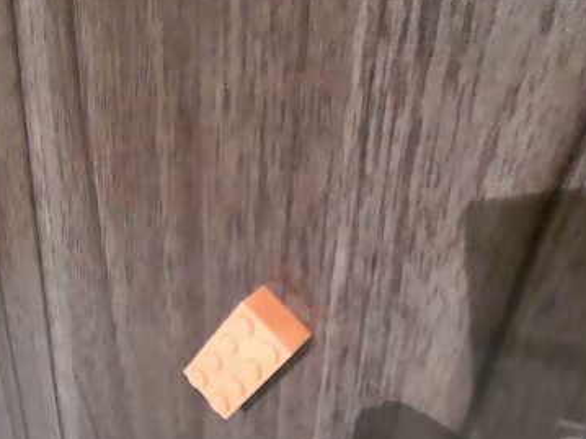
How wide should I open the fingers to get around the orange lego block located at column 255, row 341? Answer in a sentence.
The true width of the orange lego block located at column 255, row 341 is 1.6 centimeters.
